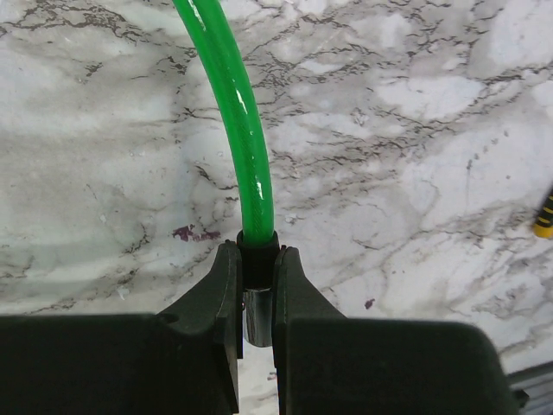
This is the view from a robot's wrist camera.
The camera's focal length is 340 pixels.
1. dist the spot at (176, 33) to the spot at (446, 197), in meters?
0.198
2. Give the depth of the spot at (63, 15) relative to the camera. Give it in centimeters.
12.8
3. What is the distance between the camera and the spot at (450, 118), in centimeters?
21.0
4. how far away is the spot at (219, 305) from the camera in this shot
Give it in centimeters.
8.2
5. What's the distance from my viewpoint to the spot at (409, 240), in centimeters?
24.2
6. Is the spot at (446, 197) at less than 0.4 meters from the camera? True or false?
True
